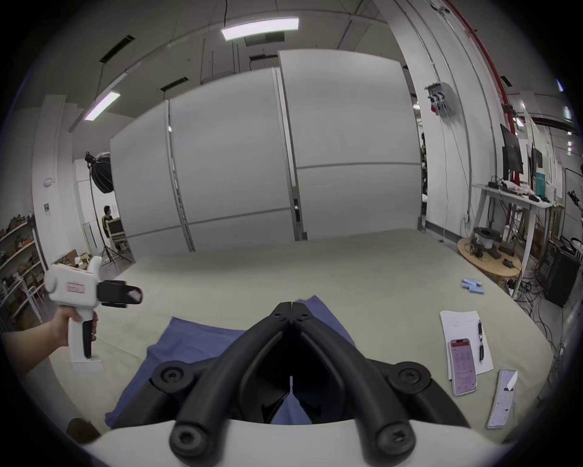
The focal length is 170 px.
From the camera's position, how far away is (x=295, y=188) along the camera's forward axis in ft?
4.286

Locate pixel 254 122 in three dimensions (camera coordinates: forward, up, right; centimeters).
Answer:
(113.7, 86.2, -28.1)

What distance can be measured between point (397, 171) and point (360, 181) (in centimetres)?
39.2

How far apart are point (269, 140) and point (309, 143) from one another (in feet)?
1.001

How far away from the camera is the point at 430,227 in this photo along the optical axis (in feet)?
6.322

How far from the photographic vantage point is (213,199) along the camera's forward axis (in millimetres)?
1329

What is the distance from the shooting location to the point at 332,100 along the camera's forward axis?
3.520 feet

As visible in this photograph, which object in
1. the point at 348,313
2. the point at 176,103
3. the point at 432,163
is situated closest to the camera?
the point at 348,313

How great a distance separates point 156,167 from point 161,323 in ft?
4.692

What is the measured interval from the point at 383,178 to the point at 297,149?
753 millimetres

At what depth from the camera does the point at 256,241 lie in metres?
1.453

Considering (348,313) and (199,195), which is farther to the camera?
(199,195)

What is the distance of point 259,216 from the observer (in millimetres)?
1382

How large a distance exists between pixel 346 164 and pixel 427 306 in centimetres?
114.7

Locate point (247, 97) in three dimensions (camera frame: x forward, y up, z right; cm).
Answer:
(106.4, 108.4, -35.2)

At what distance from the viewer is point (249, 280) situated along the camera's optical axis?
0.685m

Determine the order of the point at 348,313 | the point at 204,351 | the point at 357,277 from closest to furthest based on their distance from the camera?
the point at 204,351, the point at 348,313, the point at 357,277

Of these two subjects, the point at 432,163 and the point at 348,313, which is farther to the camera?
the point at 432,163

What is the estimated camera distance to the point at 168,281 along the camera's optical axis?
2.309ft

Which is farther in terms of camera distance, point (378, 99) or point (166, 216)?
point (166, 216)

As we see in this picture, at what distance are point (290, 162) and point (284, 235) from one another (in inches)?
23.22

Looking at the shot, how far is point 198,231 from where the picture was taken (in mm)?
1414

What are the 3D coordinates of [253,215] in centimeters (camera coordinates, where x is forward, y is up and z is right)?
(137.8, 15.0, -30.9)
